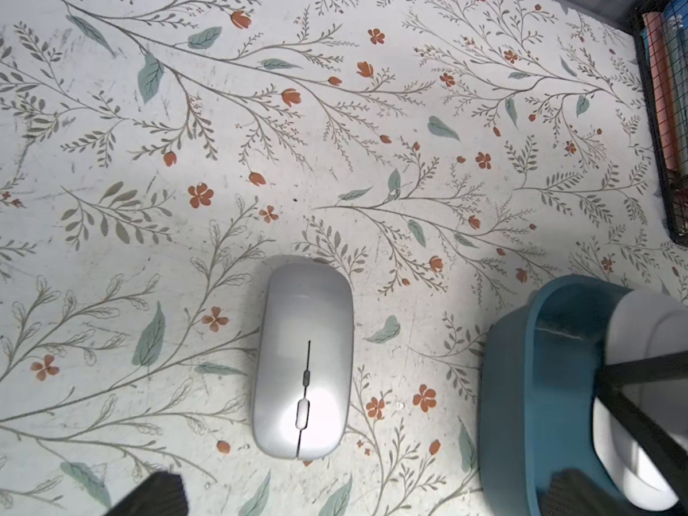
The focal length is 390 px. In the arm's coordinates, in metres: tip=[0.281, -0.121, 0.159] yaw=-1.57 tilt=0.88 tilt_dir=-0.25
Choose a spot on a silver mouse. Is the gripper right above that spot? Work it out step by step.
Silver mouse: at (305, 348)
Going straight down, the gripper lands at: (290, 456)
Error right in the picture ≈ 0.004 m
Error up in the picture ≈ 0.054 m
Picture right, in the arm's axes = (cos(yaw), sin(yaw)) = (cos(-1.57), sin(-1.57)) = (0.001, -1.000)
Picture up, in the arm's axes = (-sin(yaw), cos(yaw)) = (1.000, 0.001)
Move = error right × picture right + error up × picture up = 0.004 × (0.001, -1.000) + 0.054 × (1.000, 0.001) = (0.054, -0.004) m
New position = tip + move = (0.281, -0.121) + (0.054, -0.004) = (0.335, -0.125) m
Length of the move = √(0.054² + (-0.004)²) = 0.054 m
Lined up (within 0.02 m)? 0.054 ≥ 0.02, so no
